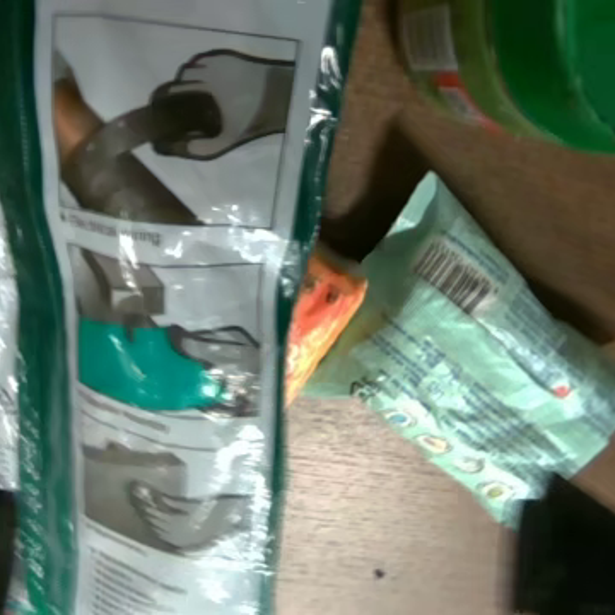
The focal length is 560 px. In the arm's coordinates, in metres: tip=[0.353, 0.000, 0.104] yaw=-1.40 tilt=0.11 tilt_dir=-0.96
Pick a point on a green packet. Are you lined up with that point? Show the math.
Green packet: at (491, 385)
Spot straight below the gripper: (203, 288)
Offset right in the picture ≈ 0.091 m
Offset up in the picture ≈ -0.022 m
Picture right, in the arm's axes = (cos(yaw), sin(yaw)) = (cos(-1.40), sin(-1.40)) = (0.170, -0.985)
Picture up, in the arm's axes = (-sin(yaw), cos(yaw)) = (0.985, 0.170)
Move = offset right × picture right + offset up × picture up = 0.091 × (0.170, -0.985) + (-0.022) × (0.985, 0.170) = (-0.006, -0.093) m
Goal = tip + move = (0.353, 0.000) + (-0.006, -0.093) = (0.347, -0.093) m
Distance to move = √((-0.006)² + (-0.093)²) = 0.093 m
Lined up (within 0.02 m)? 0.093 ≥ 0.02, so no
